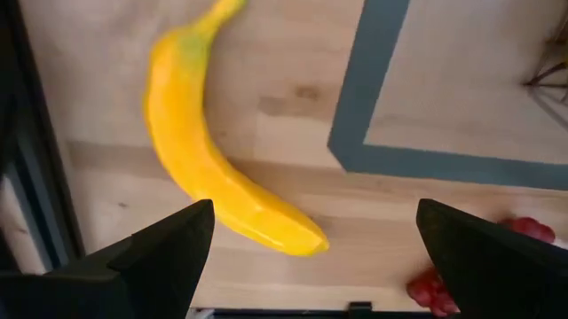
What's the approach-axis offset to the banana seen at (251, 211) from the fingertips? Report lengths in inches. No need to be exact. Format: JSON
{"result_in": 3}

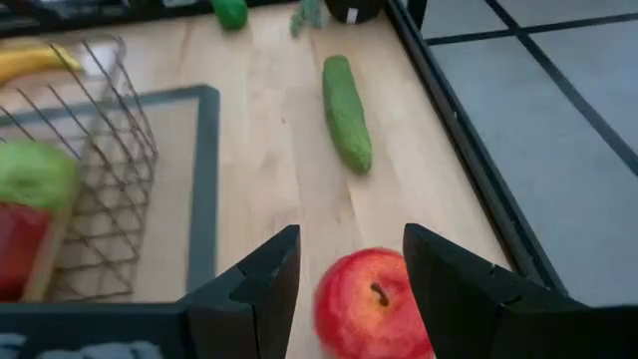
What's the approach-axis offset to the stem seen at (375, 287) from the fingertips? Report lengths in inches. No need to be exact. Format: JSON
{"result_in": 2}

